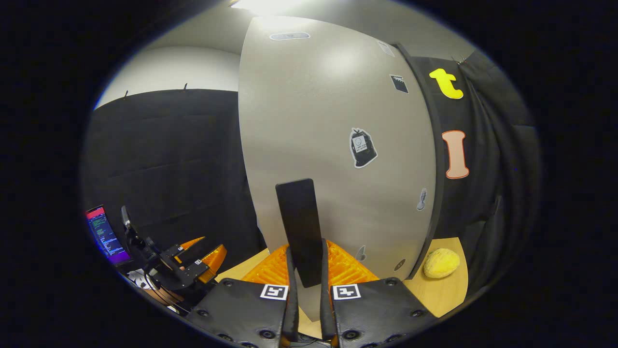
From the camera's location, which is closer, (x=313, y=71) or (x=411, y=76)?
(x=313, y=71)

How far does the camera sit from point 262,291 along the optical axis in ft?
0.208

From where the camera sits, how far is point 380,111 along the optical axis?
19.5 centimetres

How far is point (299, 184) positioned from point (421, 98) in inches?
13.57

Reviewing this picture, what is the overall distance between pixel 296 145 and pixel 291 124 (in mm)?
27

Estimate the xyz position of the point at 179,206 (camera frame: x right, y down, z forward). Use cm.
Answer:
(-84.1, 20.9, 71.8)

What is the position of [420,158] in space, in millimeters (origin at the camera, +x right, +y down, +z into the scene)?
(211, -42, 238)

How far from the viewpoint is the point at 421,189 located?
9.67 inches

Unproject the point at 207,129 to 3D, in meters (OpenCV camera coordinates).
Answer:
(-0.691, -0.364, 0.828)

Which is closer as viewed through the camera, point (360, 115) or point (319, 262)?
point (319, 262)

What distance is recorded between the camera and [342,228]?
18.8 cm

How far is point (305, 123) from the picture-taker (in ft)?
0.518

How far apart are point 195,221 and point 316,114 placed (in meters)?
1.089

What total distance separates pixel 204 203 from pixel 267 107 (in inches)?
39.76

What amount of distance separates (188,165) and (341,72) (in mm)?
1019

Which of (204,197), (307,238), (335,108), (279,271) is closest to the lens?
(279,271)

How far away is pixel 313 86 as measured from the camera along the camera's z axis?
15.9cm

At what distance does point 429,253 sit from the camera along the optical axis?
497 mm

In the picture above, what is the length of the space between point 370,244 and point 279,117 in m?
0.237

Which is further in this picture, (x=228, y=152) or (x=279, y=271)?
(x=228, y=152)

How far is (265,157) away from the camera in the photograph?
0.480ft

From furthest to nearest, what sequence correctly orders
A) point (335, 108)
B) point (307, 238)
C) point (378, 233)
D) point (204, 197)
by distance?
point (204, 197)
point (378, 233)
point (335, 108)
point (307, 238)

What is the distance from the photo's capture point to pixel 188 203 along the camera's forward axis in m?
0.768
